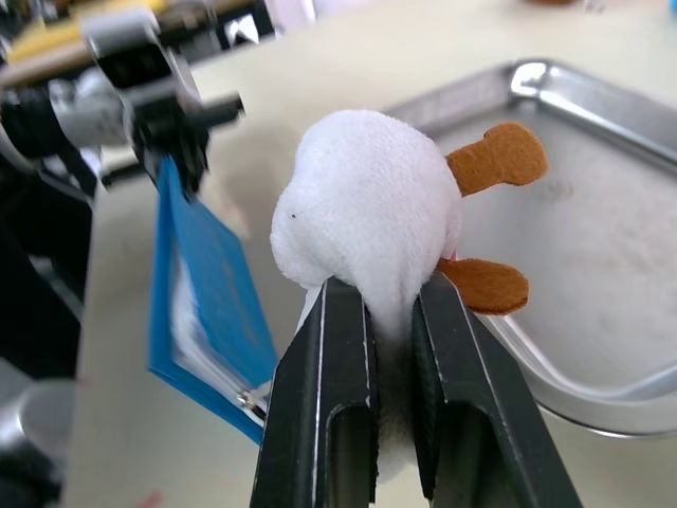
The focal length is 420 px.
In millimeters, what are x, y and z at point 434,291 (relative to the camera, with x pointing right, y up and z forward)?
(17, -7, 75)

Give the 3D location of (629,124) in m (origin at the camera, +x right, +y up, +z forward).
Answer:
(0.217, 0.094, 0.306)

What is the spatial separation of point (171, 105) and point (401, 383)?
286 mm

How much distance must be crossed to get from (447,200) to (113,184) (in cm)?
29.6

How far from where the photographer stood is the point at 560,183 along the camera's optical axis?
277mm

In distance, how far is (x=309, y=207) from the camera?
0.085 metres

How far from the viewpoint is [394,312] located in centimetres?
7.3

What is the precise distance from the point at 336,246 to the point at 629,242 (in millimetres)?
222

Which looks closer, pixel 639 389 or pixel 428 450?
pixel 428 450

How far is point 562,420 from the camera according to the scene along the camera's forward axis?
0.170 m

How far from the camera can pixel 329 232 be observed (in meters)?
0.081

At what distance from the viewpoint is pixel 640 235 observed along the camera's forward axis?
0.233m

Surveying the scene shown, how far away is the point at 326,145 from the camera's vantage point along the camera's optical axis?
9.4cm

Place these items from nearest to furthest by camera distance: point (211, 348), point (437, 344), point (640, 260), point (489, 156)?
1. point (437, 344)
2. point (489, 156)
3. point (211, 348)
4. point (640, 260)

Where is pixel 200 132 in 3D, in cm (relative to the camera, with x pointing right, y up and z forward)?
(-10.2, 8.5, 29.9)

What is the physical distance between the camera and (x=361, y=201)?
81 millimetres

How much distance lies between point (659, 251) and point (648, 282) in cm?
2.6

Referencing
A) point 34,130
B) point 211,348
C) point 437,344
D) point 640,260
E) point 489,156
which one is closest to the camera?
point 437,344

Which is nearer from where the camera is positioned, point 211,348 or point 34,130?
point 211,348

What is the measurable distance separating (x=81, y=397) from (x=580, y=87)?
0.431 meters

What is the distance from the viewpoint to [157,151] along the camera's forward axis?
272 millimetres

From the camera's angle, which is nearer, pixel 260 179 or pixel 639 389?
pixel 639 389

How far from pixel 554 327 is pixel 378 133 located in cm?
15.8
